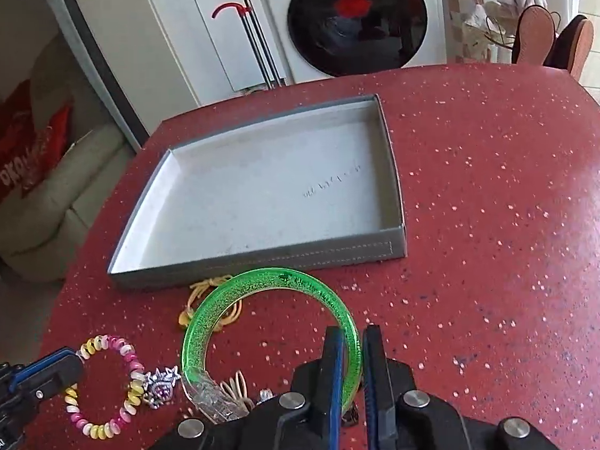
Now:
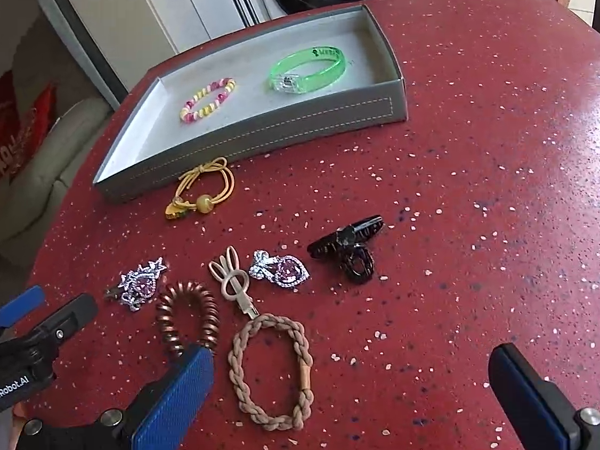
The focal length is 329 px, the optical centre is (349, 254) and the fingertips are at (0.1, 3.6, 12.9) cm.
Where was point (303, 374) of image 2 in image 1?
out of view
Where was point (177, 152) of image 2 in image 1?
[187, 267]
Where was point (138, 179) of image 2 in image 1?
[150, 279]
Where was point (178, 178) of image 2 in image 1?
[189, 286]
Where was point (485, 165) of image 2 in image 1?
[471, 317]
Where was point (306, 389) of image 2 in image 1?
out of view
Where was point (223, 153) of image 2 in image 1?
[231, 272]
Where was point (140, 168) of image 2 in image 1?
[151, 272]
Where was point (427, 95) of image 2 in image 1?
[428, 222]
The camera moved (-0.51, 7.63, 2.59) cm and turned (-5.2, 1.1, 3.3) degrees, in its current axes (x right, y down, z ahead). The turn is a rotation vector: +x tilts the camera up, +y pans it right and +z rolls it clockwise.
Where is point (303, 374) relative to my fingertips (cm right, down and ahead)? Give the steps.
In image 1: out of view, so can't triangulate
Estimated depth ≈ 14.7 cm
Right of the camera ≈ -2.2 cm
Down from the camera ≈ 5.7 cm
From the fingertips = (right, down, depth) − fingertips = (-2.2, 5.7, 14.7) − (0.1, 3.6, 12.9) = (-2.3, 2.1, 1.8) cm
Between the fingers? no
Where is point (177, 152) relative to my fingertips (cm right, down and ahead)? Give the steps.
In image 1: (187, 267)
Lens distortion: too large to triangulate
Estimated depth ≈ 22.6 cm
Right of the camera ≈ -13.6 cm
Down from the camera ≈ -8.1 cm
From the fingertips = (right, down, depth) − fingertips = (-13.6, -8.1, 22.6) − (0.1, 3.6, 12.9) = (-13.7, -11.7, 9.7) cm
Between the fingers? no
